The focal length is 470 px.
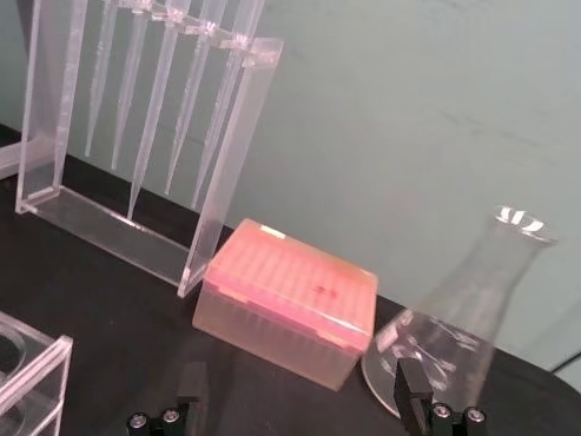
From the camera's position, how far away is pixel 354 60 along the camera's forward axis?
0.658 metres

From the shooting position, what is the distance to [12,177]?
39.6 cm

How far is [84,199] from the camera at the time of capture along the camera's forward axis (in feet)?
1.263

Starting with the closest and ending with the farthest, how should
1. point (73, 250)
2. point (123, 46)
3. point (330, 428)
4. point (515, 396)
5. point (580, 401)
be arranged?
1. point (330, 428)
2. point (73, 250)
3. point (515, 396)
4. point (580, 401)
5. point (123, 46)

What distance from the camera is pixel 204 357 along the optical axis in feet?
0.990

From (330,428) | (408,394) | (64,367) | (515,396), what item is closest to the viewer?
(408,394)

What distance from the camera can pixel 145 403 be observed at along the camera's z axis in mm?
256

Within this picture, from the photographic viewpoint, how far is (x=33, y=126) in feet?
1.105

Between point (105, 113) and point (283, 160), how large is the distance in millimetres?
311

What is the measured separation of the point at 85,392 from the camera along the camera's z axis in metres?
0.248

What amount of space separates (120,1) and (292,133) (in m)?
0.450

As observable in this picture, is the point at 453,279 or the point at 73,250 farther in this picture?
the point at 73,250

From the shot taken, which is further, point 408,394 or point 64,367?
point 64,367

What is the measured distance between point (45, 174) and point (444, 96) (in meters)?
0.519

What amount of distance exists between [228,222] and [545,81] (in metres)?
0.512

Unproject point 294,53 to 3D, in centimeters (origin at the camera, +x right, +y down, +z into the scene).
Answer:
(0.4, -23.5, 67.0)

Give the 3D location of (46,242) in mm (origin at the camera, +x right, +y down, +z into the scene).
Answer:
(-185, 18, 341)

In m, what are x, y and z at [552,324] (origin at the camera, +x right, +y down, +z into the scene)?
(0.426, 0.175, 0.769)

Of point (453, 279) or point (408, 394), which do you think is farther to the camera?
point (453, 279)

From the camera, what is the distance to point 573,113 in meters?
0.631

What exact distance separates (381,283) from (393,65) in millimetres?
358

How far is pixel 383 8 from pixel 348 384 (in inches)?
19.68

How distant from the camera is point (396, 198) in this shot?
0.733 metres
